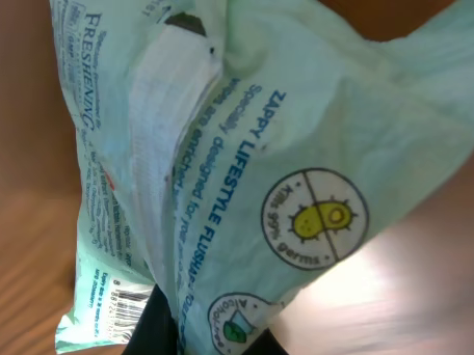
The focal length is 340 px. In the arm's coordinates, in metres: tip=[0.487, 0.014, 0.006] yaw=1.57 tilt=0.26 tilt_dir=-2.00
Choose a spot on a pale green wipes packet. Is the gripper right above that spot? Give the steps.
Pale green wipes packet: at (216, 176)
Going straight down, the gripper lands at: (203, 278)
Offset right in the picture ~ 0.010 m
Offset up in the picture ~ 0.045 m
Picture right, in the arm's axes = (cos(yaw), sin(yaw)) = (cos(1.57), sin(1.57)) = (0.001, 1.000)
Picture up, in the arm's axes = (-sin(yaw), cos(yaw)) = (-1.000, 0.001)
Move = offset right * picture right + offset up * picture up = 0.010 * (0.001, 1.000) + 0.045 * (-1.000, 0.001) = (-0.045, 0.010) m
Target = tip + move = (0.487, 0.014) + (-0.045, 0.010) = (0.442, 0.024) m
Length of the move = sqrt((-0.045)**2 + 0.010**2) = 0.046 m
Lined up (within 0.02 m)? 0.046 >= 0.02, so no
